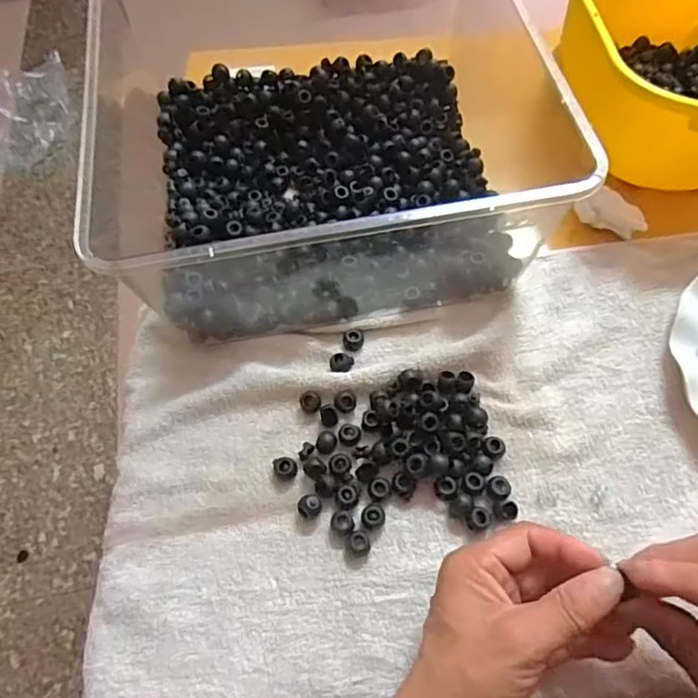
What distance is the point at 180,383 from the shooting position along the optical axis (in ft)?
1.424

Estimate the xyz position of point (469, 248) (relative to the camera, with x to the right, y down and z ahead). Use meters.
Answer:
(0.091, -0.076, 0.443)

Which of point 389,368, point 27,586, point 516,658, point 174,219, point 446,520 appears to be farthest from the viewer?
point 27,586

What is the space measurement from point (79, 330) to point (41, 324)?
82 mm

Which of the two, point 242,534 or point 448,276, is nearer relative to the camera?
point 242,534

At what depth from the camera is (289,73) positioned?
0.536 metres

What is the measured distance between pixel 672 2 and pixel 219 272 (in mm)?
492

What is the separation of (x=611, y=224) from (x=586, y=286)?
63mm

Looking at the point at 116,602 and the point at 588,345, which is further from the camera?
the point at 588,345

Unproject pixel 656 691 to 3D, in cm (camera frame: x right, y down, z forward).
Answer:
(17.2, 19.1, 32.6)

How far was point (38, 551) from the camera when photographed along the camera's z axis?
86.8 cm

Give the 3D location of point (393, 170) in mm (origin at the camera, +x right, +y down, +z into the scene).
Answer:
(38, -151, 494)

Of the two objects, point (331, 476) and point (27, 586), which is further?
point (27, 586)

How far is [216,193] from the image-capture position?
0.497 metres

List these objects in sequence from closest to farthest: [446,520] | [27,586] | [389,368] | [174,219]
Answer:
[446,520], [389,368], [174,219], [27,586]

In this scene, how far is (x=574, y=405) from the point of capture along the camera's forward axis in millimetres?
412

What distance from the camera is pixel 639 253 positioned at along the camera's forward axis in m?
0.472

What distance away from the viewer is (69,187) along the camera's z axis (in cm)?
129.0

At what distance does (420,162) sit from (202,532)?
0.339 meters

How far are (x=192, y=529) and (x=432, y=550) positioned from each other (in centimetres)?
15.7

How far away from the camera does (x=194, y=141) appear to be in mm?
508

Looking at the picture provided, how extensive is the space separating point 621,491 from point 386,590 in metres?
0.166

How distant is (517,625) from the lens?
275 mm
